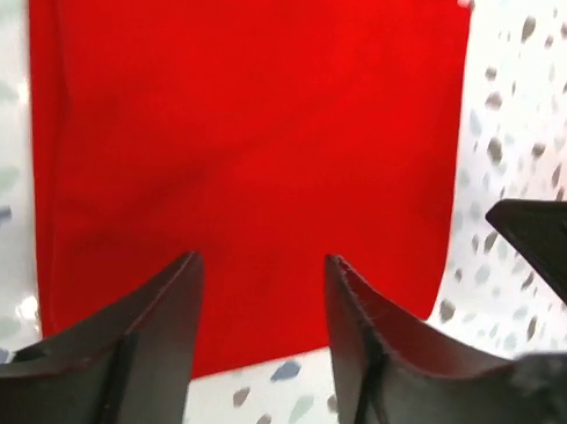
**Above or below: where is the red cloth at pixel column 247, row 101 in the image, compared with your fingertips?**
above

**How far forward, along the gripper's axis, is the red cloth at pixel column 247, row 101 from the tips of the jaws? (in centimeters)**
around 8.9 cm

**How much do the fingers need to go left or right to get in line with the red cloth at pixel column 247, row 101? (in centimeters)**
left 0.9 cm

